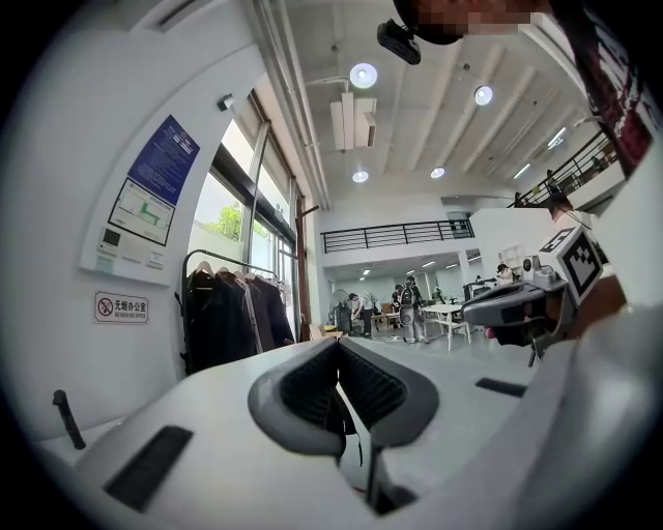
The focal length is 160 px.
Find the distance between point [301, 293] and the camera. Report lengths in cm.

64 cm

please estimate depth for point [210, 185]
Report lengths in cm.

119 cm

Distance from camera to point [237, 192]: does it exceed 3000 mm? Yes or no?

no

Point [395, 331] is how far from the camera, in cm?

422 cm

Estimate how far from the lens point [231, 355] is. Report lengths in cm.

60 cm

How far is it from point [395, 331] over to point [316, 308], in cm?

242 cm

